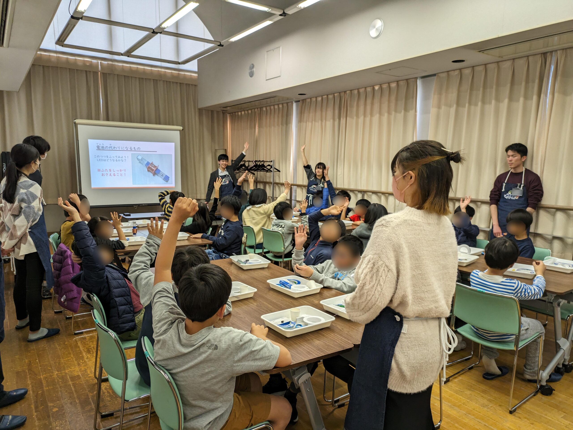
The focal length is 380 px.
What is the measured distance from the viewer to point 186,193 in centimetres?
886

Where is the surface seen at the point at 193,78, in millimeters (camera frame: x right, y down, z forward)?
(-2119, -3116, 8609)

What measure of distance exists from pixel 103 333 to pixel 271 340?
75cm

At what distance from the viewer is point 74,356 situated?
2.98m

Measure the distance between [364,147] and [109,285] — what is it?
4.61 m

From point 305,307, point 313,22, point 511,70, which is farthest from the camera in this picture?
point 313,22

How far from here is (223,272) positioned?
1.39 m

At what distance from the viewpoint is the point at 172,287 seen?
5.13 feet

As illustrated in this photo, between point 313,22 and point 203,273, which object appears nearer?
point 203,273

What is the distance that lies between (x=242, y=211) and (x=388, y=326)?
3.98 m

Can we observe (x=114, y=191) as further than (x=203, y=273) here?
Yes

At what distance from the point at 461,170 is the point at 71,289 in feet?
14.7

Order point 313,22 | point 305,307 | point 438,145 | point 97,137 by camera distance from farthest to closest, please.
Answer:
point 97,137
point 313,22
point 305,307
point 438,145

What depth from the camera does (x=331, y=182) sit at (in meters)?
6.44

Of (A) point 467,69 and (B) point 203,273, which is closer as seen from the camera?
(B) point 203,273

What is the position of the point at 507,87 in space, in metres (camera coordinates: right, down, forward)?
(2.49, -1.43, 4.24)

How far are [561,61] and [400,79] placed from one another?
1924 mm

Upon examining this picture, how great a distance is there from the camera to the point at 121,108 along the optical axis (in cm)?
789

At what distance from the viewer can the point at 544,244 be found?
4121 millimetres

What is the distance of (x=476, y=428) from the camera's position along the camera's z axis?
216cm

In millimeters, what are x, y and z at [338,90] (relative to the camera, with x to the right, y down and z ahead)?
(836, -1995, 6027)

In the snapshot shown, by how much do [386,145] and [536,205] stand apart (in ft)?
7.24

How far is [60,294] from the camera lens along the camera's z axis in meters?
3.17
